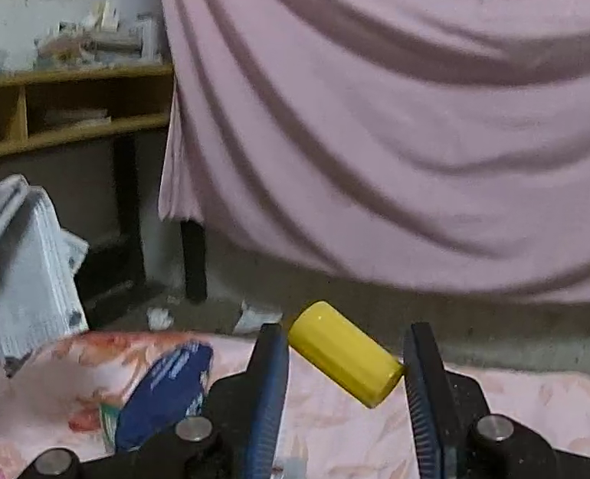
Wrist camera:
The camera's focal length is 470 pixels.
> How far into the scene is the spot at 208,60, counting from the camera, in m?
1.079 m
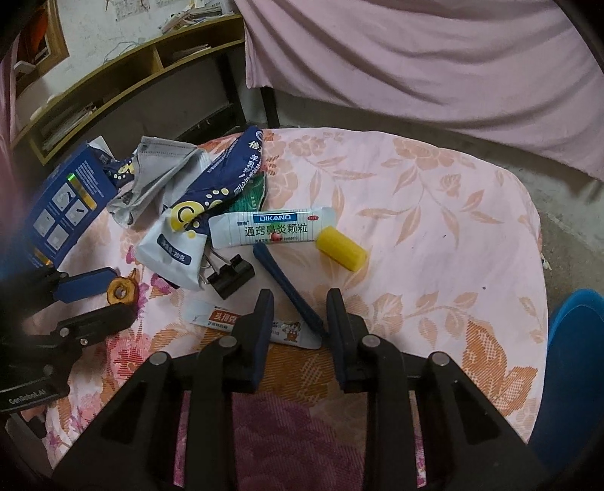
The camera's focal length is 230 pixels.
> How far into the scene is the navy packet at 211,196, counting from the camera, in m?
0.134 m
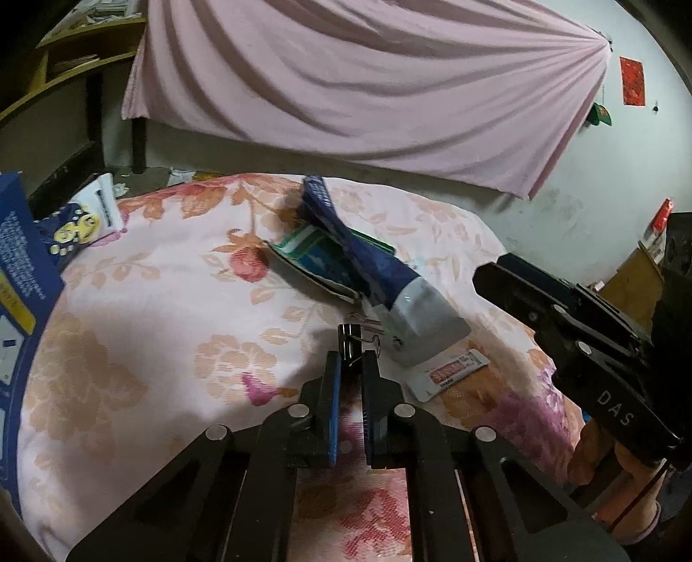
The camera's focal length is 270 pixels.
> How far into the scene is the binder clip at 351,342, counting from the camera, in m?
0.119 m
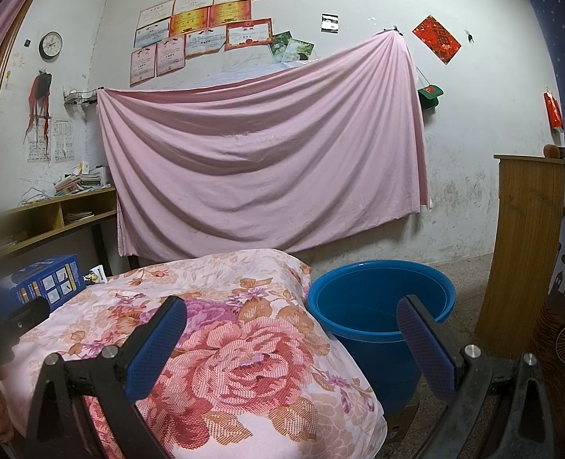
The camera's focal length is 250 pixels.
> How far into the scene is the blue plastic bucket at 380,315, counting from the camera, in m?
0.503 m
